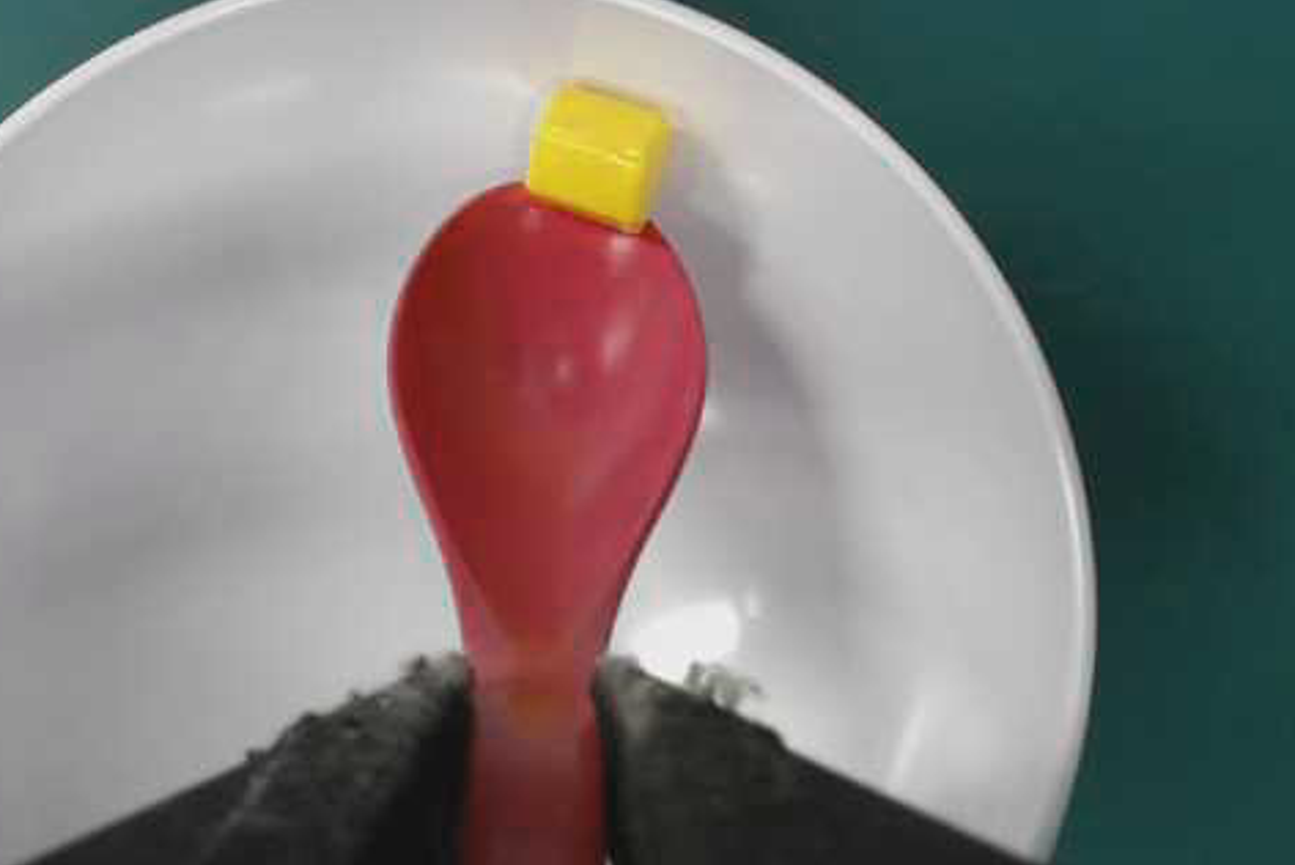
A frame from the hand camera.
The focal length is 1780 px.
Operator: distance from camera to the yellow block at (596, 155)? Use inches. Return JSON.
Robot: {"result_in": 7.8}
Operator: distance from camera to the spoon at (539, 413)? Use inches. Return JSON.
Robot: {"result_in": 7.5}
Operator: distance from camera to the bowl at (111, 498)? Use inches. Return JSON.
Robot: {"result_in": 9.5}
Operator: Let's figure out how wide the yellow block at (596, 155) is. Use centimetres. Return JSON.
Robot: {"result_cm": 1.5}
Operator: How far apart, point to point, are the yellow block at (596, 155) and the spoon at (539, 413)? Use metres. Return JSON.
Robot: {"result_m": 0.031}
